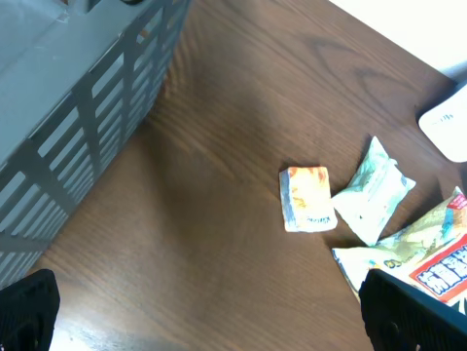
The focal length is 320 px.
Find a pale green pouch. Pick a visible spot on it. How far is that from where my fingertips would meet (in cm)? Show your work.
Where the fingertips would meet: at (203, 288), depth ≈ 9.5 cm
Pale green pouch: at (367, 201), depth ≈ 37.2 cm
Ahead = object depth - fingertip depth = 37.2 - 9.5 = 27.7 cm
Right of the fingertips ≈ 19.1 cm
Down from the fingertips ≈ -0.4 cm
Straight-line distance = √(ahead² + right² + down²) = √(27.7² + 19.1² + (-0.4)²) = 33.6 cm
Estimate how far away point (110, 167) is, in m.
0.351
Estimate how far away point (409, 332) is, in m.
0.073
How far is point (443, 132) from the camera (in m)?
0.448
